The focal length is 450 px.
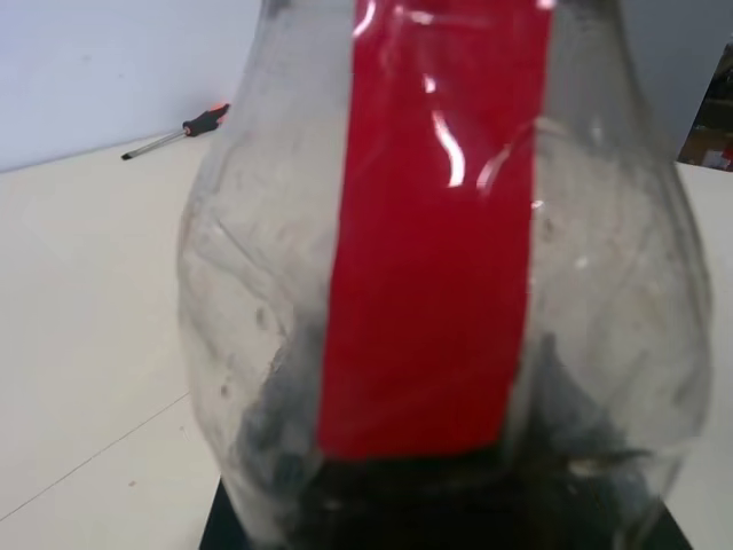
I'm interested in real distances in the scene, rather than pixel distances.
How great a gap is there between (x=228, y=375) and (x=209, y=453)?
0.123 feet

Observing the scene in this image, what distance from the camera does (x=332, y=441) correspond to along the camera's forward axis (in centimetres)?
12.0

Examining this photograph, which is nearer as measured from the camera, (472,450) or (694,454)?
(472,450)

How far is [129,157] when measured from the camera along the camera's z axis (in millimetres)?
527

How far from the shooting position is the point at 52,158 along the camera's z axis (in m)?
0.559

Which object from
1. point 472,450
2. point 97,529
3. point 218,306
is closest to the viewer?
point 472,450

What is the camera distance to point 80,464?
0.195 metres

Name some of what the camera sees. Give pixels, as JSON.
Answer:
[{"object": "bottle", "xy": [435, 287]}]

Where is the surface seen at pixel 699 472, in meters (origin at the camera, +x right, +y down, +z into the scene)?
(0.149, 0.087, 0.203)

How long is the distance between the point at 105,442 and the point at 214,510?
16.4 cm

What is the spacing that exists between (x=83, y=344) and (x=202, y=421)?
9.8 cm

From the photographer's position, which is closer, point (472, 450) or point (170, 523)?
point (472, 450)

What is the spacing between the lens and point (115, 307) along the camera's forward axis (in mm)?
283

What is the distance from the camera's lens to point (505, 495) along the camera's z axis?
0.308 feet

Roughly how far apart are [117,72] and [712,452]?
0.725 m

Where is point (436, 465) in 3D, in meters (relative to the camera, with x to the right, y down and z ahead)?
(0.015, 0.040, 0.096)

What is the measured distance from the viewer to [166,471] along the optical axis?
19.4cm

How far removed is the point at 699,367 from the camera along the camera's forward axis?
208 millimetres
